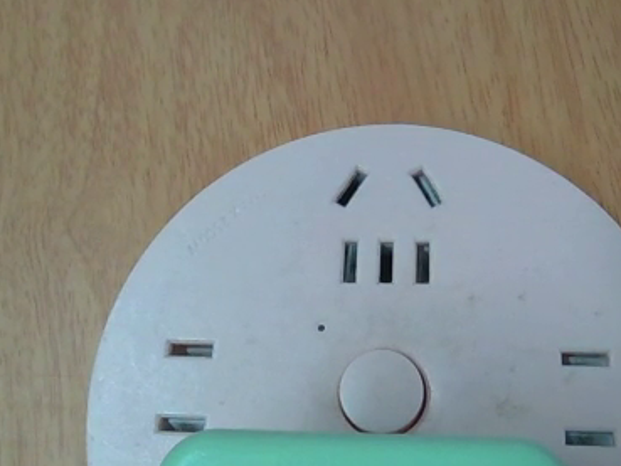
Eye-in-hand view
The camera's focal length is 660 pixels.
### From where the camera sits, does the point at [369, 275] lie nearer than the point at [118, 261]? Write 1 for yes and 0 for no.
1

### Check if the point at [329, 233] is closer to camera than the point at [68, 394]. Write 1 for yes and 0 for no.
1

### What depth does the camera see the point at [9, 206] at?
16.5 centimetres

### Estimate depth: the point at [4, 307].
15.5 centimetres

